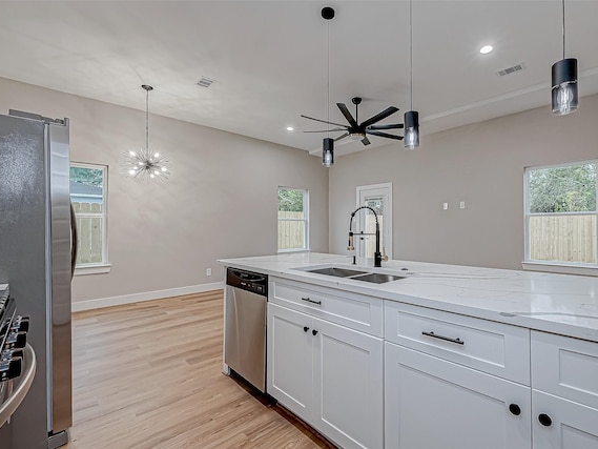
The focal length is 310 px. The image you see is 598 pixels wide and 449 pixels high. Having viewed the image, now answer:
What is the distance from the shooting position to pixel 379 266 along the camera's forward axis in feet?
6.84

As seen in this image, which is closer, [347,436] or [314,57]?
[347,436]

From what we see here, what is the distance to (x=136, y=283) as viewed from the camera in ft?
15.6

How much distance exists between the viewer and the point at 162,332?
3.45 metres

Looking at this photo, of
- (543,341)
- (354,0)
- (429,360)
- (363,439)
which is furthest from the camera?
(354,0)

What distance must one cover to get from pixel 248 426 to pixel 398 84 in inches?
151

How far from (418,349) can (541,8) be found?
2945mm

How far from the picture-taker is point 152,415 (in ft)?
6.53

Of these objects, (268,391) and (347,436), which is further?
(268,391)

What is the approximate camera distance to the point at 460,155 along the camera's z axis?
16.6ft

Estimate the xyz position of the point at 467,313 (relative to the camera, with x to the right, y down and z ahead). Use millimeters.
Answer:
(602, 319, 1077)

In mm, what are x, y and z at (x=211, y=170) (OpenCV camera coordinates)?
(-1534, -953, 5559)

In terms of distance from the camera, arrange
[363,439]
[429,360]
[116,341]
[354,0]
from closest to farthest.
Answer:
[429,360] < [363,439] < [354,0] < [116,341]

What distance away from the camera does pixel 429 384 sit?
120 cm

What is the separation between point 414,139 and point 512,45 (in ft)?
5.77

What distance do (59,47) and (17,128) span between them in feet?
7.57

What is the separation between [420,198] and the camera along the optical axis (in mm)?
5638

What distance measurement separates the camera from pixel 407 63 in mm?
3305

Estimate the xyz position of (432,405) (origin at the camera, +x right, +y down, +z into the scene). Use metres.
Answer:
(0.53, 0.71, 1.19)

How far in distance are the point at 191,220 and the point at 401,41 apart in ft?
13.3

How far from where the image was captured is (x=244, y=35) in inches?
114

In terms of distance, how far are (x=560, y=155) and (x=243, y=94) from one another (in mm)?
4340

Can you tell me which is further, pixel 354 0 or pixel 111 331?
pixel 111 331
